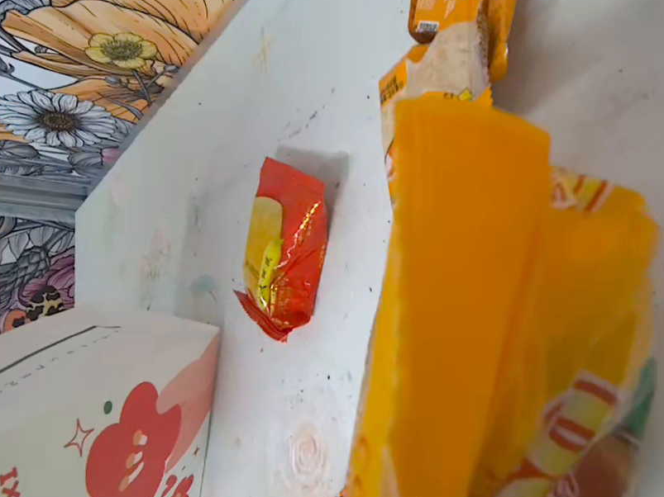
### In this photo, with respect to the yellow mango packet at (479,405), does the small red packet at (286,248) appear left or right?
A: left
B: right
A

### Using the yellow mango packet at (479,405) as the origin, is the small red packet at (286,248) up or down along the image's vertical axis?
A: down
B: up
B

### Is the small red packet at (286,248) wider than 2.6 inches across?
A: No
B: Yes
A

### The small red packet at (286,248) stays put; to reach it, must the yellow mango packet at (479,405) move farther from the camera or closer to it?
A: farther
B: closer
A

